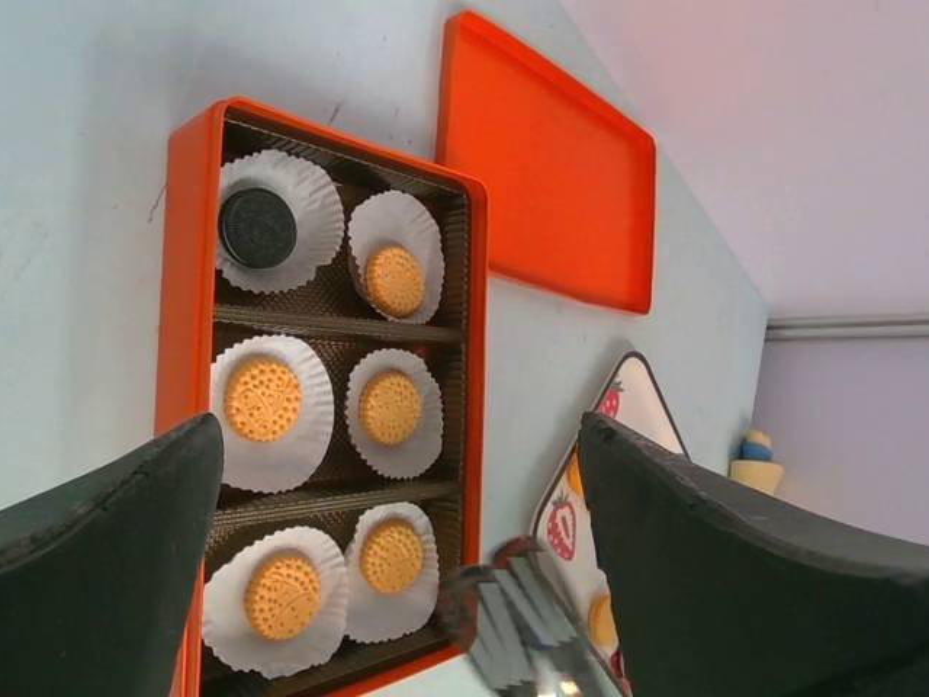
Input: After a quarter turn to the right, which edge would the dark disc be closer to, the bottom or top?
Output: Top.
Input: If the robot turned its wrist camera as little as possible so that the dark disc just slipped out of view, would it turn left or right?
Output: Right.
